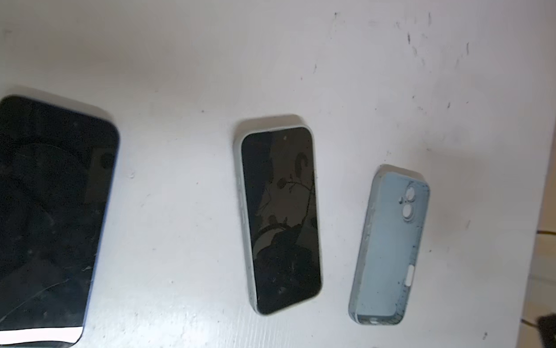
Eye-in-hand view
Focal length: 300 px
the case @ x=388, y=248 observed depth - 343 mm
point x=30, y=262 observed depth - 157 mm
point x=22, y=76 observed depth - 160 mm
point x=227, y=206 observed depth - 240 mm
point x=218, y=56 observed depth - 232 mm
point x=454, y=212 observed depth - 406 mm
